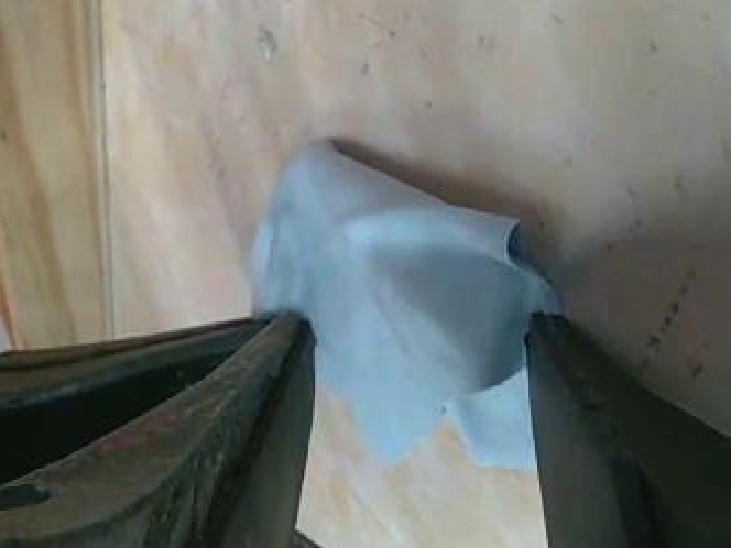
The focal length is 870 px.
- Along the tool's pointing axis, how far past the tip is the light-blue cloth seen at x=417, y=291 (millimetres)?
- 12 mm
